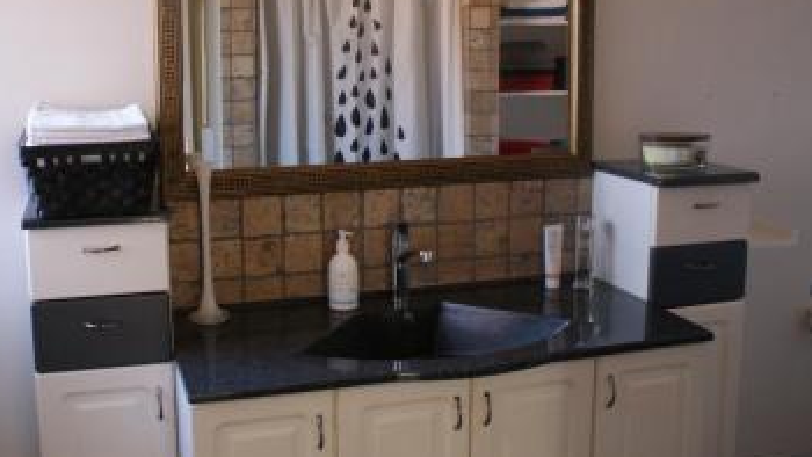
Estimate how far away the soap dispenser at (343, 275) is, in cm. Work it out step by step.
Endpoints: (344, 228), (343, 311)
Actual size ≈ 21.3 cm
Size in pixels = √((344 − 343)² + (311 − 228)²) = 83 px
Focal length ≈ 870 px
Depth = focal length × actual size ÷ size in pixels = 870 × 21.3 ÷ 83 = 223.3 cm
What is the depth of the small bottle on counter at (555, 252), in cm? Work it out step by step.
Endpoints: (554, 222), (554, 289)
Actual size ≈ 18.4 cm
Size in pixels = 289 − 222 = 67 px
Depth = focal length × actual size ÷ size in pixels = 870 × 18.4 ÷ 67 = 238.9 cm
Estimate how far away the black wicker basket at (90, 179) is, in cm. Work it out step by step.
Endpoints: (28, 183), (160, 175)
Actual size ≈ 28.5 cm
Size in pixels = √((160 − 28)² + (183 − 175)²) = 132 px
Depth = focal length × actual size ÷ size in pixels = 870 × 28.5 ÷ 132 = 187.8 cm
